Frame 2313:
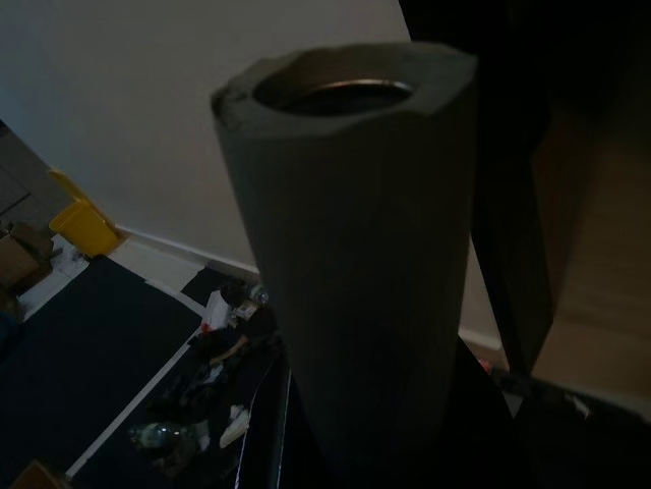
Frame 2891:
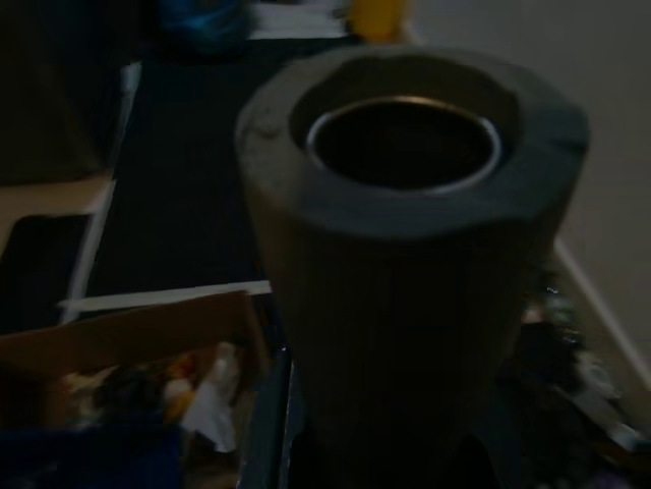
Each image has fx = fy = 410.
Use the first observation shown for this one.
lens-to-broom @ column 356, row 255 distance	0.051 metres
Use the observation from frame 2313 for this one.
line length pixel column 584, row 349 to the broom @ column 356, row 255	0.912 metres
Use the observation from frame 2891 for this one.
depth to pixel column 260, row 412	0.067 metres
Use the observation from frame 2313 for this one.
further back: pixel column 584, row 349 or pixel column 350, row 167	pixel column 584, row 349
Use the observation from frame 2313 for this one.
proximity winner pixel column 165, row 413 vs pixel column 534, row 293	pixel column 534, row 293
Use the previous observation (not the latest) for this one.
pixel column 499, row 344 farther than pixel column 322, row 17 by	0.302 metres
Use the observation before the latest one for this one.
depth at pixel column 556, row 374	0.780 metres
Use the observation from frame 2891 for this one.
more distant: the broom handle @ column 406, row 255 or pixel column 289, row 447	pixel column 289, row 447
